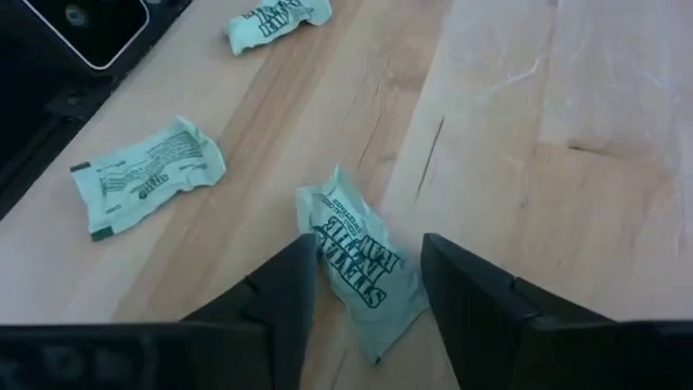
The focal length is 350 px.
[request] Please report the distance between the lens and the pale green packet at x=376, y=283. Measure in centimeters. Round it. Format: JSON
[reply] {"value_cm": 10}
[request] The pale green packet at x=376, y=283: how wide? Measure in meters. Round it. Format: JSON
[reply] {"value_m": 0.02}
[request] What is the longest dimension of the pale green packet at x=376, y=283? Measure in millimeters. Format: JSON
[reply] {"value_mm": 54}
